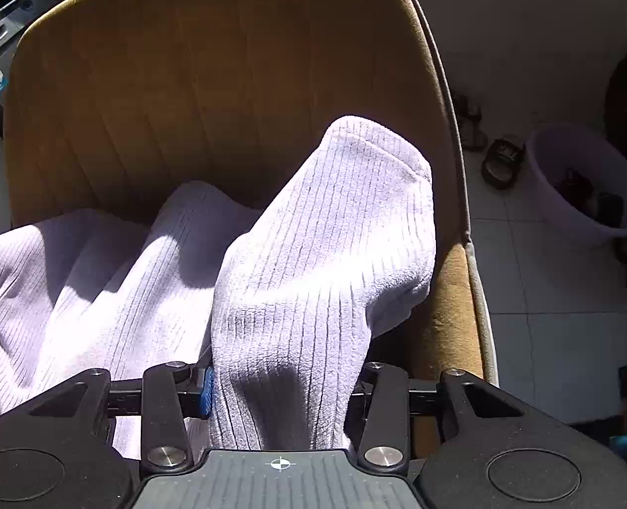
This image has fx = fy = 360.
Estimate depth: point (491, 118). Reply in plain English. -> From the lens, point (491, 118) is about 122.4 cm away.
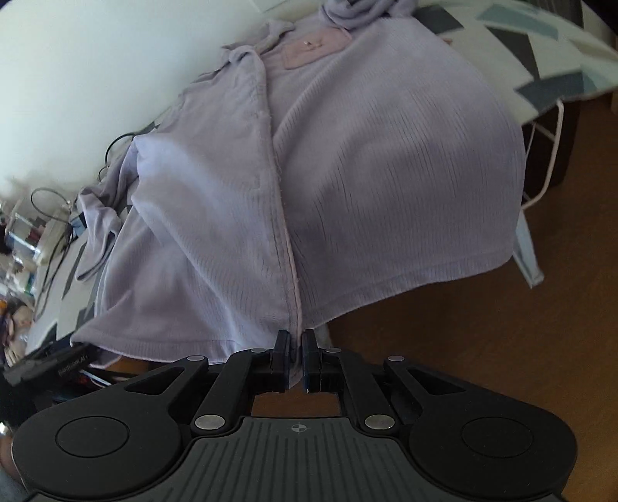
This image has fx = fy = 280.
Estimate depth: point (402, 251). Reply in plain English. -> From the lens, point (402, 251) is about 22.4 cm away.
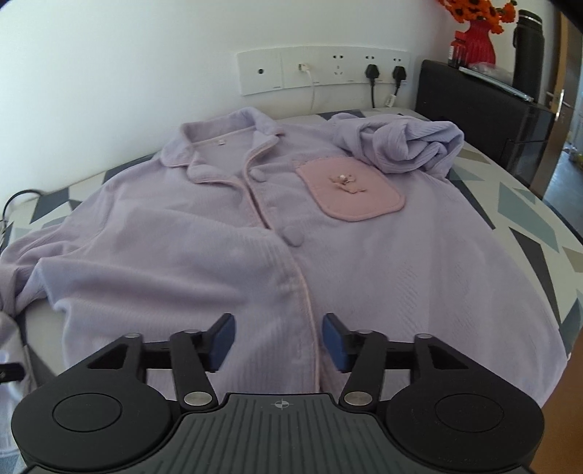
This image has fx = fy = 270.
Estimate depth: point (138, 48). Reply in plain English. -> From the lens, point (138, 48) is about 32.8 cm away.
